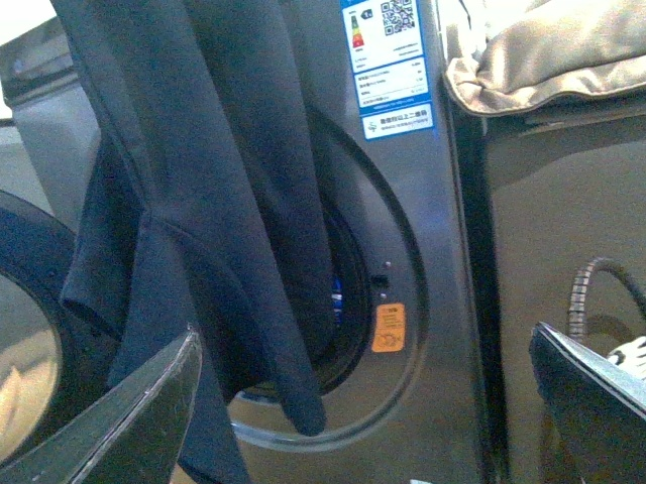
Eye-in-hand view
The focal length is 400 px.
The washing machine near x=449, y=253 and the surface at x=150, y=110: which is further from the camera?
washing machine near x=449, y=253
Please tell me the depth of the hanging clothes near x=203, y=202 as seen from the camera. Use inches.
12.6
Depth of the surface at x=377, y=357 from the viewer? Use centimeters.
47.4
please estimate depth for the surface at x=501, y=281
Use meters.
0.404
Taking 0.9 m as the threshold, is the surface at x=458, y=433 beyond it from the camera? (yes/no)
No
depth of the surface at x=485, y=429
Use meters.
0.457
